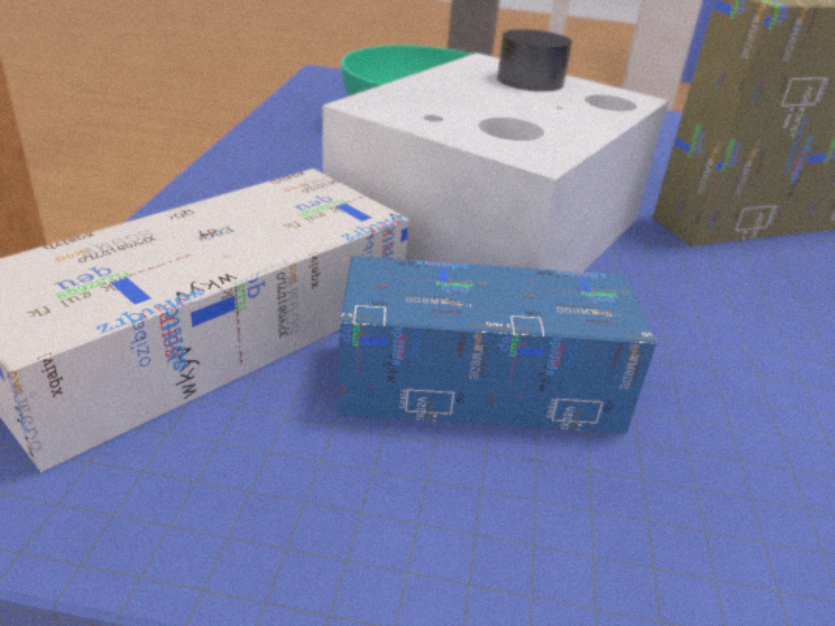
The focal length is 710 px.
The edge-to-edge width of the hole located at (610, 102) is 3 centimeters.
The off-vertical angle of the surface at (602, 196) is 0°.
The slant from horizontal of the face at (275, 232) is 0°.
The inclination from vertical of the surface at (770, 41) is 0°.
